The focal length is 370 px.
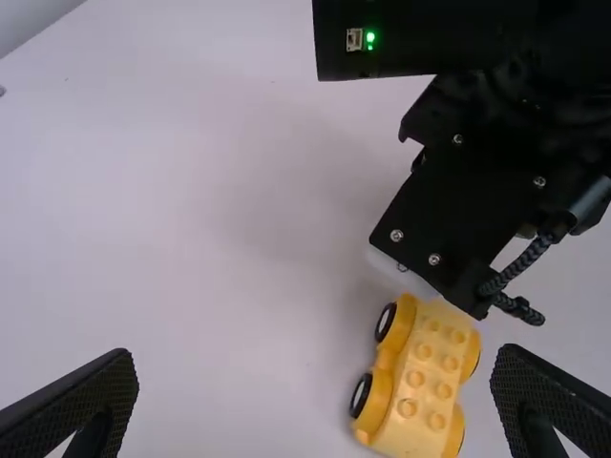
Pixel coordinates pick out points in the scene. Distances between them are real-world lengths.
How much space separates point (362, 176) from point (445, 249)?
0.155 m

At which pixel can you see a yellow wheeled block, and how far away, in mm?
[428,371], 207 mm

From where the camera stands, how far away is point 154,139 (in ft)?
0.978

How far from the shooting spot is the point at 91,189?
0.271 m

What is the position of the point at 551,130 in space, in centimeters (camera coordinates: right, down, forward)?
(9.4, -4.1, 14.6)

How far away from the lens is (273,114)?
32.6 cm

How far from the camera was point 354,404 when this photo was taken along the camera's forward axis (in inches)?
8.71

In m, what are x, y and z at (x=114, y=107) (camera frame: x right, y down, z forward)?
(-0.166, -0.104, 0.307)

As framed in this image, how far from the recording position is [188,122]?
1.017 feet

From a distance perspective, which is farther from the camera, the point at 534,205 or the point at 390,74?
the point at 534,205

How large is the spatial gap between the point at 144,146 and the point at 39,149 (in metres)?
0.076

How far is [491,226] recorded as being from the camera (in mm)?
161

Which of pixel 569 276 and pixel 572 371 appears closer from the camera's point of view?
pixel 572 371

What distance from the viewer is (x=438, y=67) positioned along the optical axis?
0.117 m

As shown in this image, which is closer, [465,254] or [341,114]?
[465,254]

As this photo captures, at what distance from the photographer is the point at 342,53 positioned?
109 mm

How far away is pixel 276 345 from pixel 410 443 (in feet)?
0.313

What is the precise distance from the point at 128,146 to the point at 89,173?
3.5 centimetres
